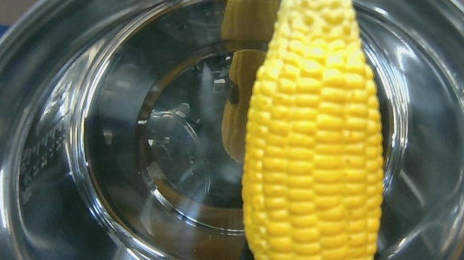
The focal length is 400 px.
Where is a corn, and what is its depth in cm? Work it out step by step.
Pixel: (312, 181)
Endpoints: (247, 130), (380, 130)
Size in pixels = 380 - 247 = 133 px
Physical size: about 3.9 cm
Distance = focal length * physical size / size in pixels = 400 * 3.9 / 133 = 11.7 cm
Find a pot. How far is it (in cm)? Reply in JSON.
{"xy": [118, 179], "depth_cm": 25.0}
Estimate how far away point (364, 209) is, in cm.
11.7
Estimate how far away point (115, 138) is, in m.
0.244
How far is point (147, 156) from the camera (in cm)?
25.8
